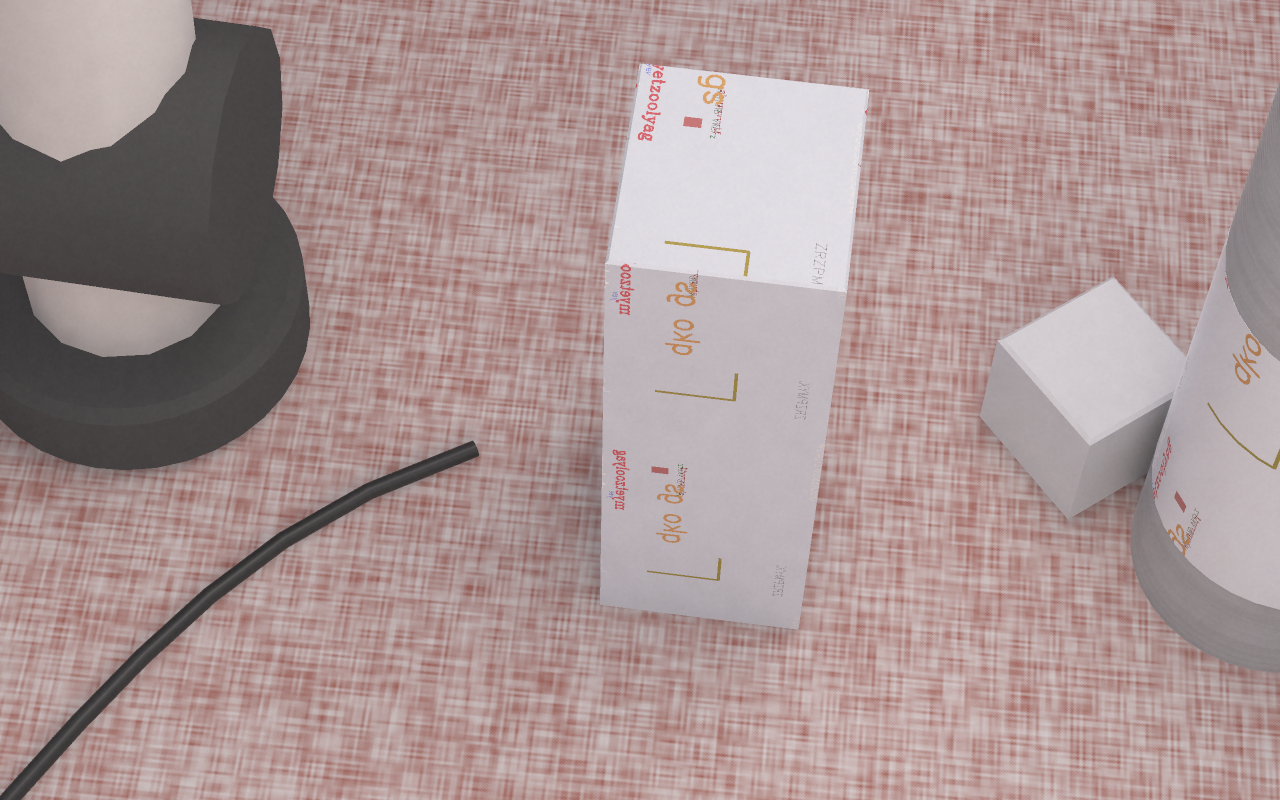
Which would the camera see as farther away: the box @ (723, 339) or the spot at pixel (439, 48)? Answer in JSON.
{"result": "spot at pixel (439, 48)"}

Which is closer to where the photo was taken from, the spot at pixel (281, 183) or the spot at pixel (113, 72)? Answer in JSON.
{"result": "spot at pixel (113, 72)"}

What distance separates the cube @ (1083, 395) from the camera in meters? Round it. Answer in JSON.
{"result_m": 0.86}

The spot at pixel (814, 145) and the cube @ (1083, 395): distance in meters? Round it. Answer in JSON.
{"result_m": 0.17}

